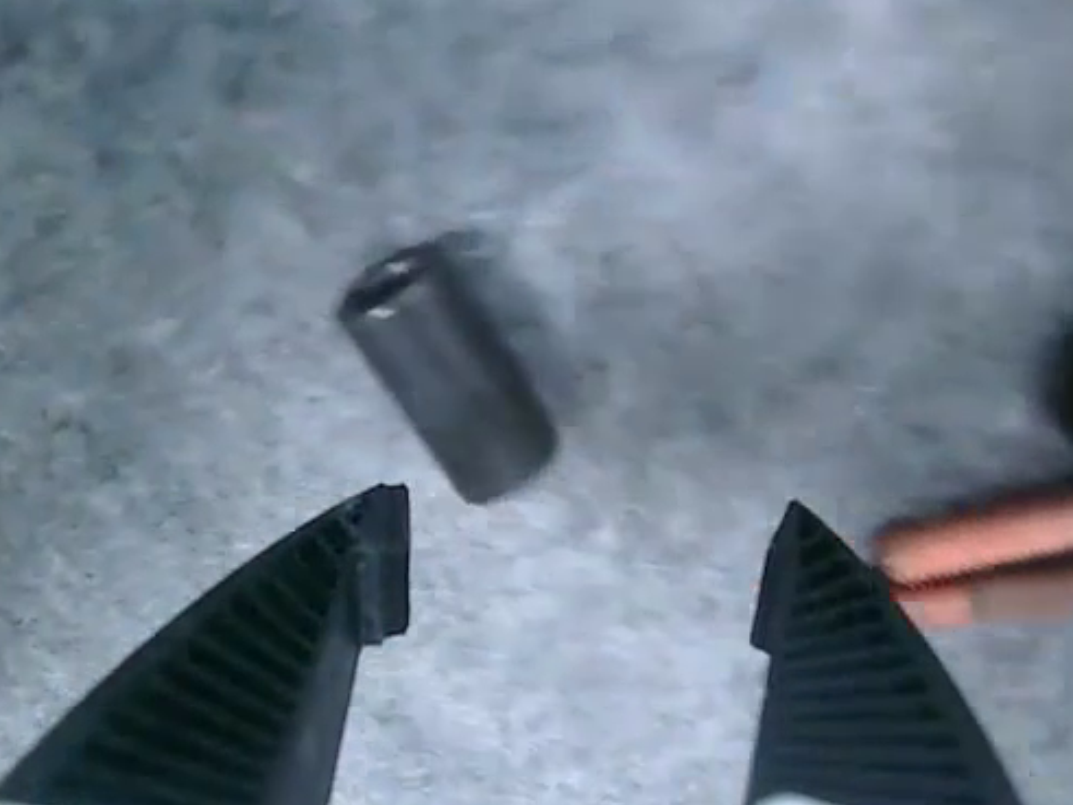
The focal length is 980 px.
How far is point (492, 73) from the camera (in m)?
0.13
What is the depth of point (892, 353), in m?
0.15
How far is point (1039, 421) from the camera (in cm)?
15.1
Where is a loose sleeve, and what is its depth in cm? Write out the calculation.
Position in the image: (449, 368)
Endpoints: (380, 262), (523, 482)
Apparent span = sqrt((523 - 380)^2 + (482 - 262)^2) = 262 px
True span: about 3.7 cm
Distance = focal length * true span / apparent span = 980 * 3.7 / 262 = 13.8 cm
